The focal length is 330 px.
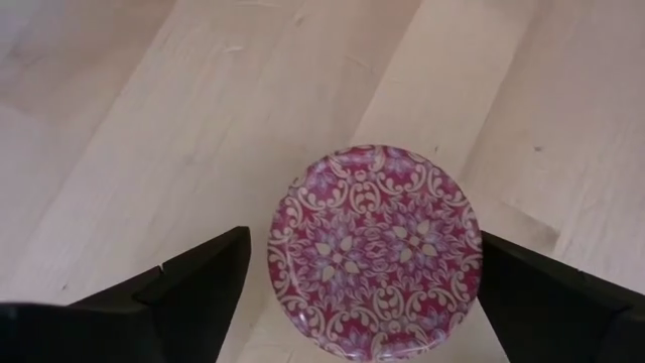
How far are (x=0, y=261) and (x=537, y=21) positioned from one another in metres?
0.24

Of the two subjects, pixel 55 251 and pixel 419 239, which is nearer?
pixel 419 239

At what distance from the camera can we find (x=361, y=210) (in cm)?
8.5

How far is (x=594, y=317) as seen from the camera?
0.06 m

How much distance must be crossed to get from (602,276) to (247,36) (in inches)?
7.01

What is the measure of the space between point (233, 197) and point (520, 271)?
0.10 m

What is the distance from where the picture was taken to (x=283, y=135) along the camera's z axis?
13.4cm

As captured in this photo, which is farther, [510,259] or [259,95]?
[259,95]

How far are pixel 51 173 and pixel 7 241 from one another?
3.0 cm

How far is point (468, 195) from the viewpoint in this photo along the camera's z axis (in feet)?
0.44

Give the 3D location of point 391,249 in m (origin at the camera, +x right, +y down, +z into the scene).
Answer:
(0.017, 0.017, 0.084)

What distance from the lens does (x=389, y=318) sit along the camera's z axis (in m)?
0.08

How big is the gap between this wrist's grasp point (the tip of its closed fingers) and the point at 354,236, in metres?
0.03

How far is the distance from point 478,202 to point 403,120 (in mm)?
46

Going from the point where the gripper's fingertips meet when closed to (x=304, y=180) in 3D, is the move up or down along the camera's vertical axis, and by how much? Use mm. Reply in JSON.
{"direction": "up", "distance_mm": 20}

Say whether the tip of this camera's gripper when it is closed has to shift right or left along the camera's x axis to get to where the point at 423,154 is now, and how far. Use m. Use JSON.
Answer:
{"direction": "right", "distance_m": 0.031}

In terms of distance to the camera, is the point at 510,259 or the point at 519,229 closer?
the point at 510,259

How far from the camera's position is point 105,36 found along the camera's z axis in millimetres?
136

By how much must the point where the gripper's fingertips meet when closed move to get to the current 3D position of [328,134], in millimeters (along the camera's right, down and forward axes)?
(-9, -40, 25)

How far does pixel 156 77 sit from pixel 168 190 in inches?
1.87

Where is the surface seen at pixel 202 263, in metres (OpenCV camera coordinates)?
(-0.029, 0.018, 0.075)

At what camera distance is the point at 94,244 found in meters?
0.13

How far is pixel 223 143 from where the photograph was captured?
0.436ft

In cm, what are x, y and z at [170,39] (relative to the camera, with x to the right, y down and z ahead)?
(-6.5, -6.1, 13.6)

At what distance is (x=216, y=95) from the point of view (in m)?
0.14
